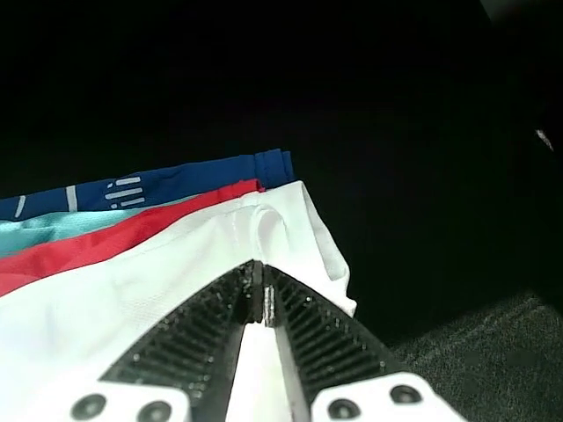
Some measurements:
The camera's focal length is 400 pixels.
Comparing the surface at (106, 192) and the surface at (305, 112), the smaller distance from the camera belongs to the surface at (106, 192).
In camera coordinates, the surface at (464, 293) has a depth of 27.0 centimeters.
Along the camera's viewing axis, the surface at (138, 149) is 24.9 centimeters out.
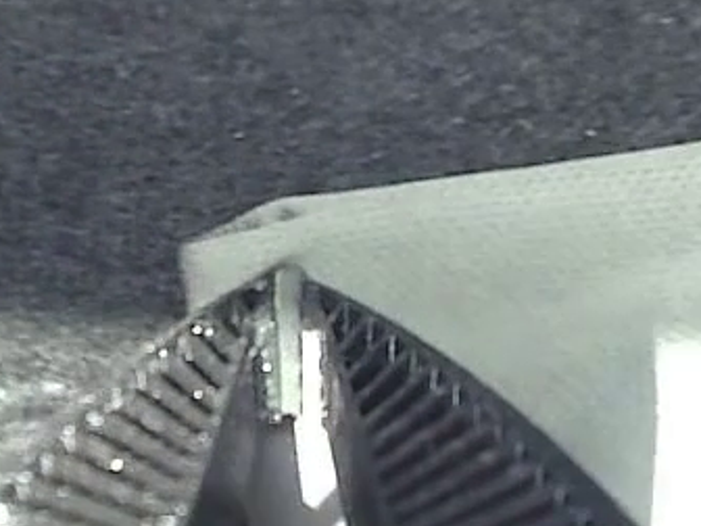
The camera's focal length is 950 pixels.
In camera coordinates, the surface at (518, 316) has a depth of 12.7 centimeters.
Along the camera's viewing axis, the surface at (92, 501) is 9.1 centimeters out.
